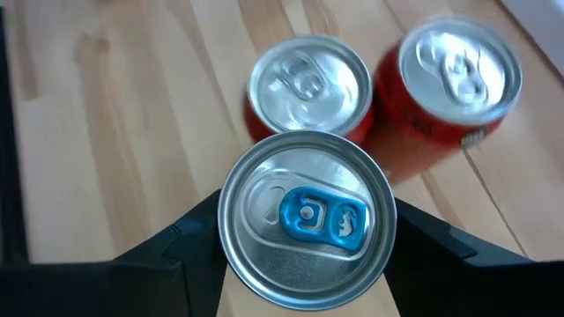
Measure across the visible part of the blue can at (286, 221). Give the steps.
Real size ≈ 5.1 cm
Endpoints: (218, 221), (396, 221)
Size in pixels = 396 - 218 = 178 px
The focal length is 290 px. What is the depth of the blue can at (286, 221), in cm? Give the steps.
Depth = focal length * real size / size in pixels = 290 * 5.1 / 178 = 8.3 cm
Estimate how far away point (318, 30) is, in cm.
28.2
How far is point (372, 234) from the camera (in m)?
0.082
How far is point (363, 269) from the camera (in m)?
0.079
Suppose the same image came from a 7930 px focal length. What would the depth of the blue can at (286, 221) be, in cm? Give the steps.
Depth = focal length * real size / size in pixels = 7930 * 5.1 / 178 = 227.2 cm
